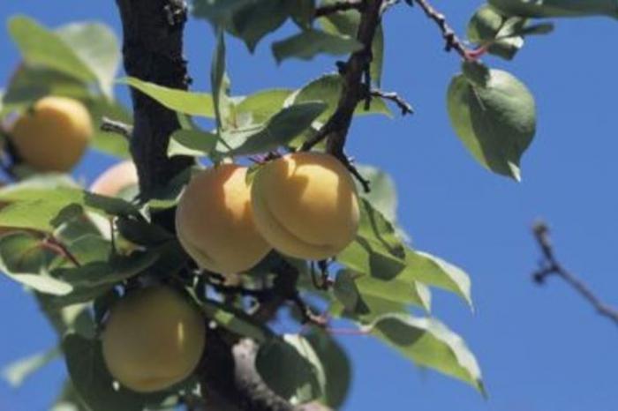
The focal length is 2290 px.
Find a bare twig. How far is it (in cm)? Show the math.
Position in the image: (394, 100)
Edge pixels: (373, 89), (413, 111)
Size in pixels = √((413 − 373)² + (111 − 89)²) = 46 px
Physical size ≈ 1.9 cm
Depth = focal length × physical size ÷ size in pixels = 2290 × 1.9 ÷ 46 = 94.6 cm
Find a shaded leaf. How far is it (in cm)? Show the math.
Position in the image: (493, 119)
Edge pixels: (468, 65), (520, 177)
Size in pixels = √((520 − 468)² + (177 − 65)²) = 123 px
Physical size ≈ 5.3 cm
Depth = focal length × physical size ÷ size in pixels = 2290 × 5.3 ÷ 123 = 98.7 cm
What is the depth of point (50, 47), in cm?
151.2
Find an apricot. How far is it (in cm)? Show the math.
Position in the image: (220, 221)
Edge pixels: (208, 169), (231, 273)
Size in pixels = √((231 − 208)² + (273 − 169)²) = 107 px
Physical size ≈ 4.5 cm
Depth = focal length × physical size ÷ size in pixels = 2290 × 4.5 ÷ 107 = 96.3 cm
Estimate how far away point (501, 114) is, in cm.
97.6
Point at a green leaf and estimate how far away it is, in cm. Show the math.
Position in the image: (429, 346)
Edge pixels: (376, 318), (480, 373)
Size in pixels = √((480 − 376)² + (373 − 318)²) = 118 px
Physical size ≈ 6.0 cm
Depth = focal length × physical size ÷ size in pixels = 2290 × 6.0 ÷ 118 = 116.4 cm
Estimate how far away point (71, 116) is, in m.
1.510
